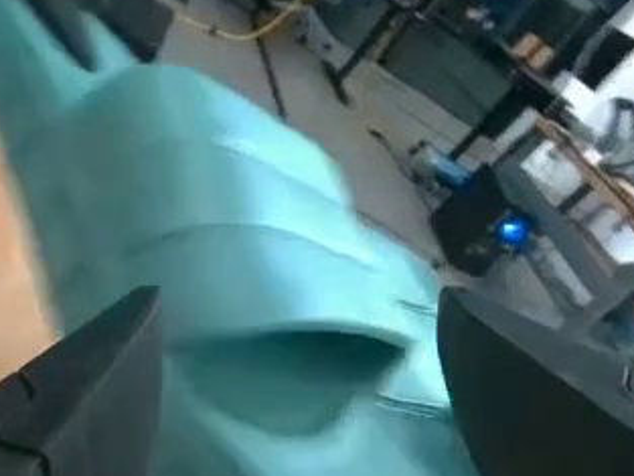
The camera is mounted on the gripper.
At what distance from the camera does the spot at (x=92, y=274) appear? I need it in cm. Looks like 14.6 centimetres.
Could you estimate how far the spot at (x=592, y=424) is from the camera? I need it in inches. It's about 2.8 inches away.
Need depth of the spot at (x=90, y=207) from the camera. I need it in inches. The depth is 6.0 inches.
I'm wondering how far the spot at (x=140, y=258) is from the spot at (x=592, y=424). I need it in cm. It's about 9.7 centimetres.
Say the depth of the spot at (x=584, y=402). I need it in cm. That's 7.2 centimetres.
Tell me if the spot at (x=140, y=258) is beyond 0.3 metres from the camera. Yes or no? No.
